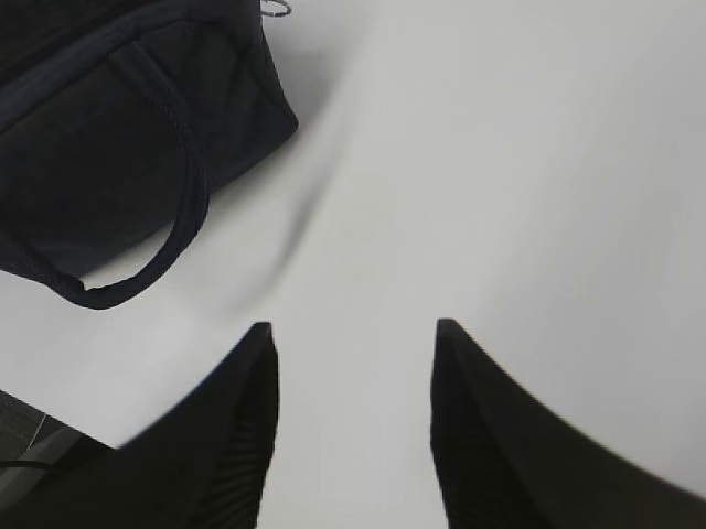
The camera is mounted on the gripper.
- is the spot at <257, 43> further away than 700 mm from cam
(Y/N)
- N
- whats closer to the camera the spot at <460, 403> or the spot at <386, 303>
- the spot at <460, 403>
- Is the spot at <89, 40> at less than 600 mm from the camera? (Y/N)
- Y
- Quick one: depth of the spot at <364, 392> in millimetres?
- 429 mm
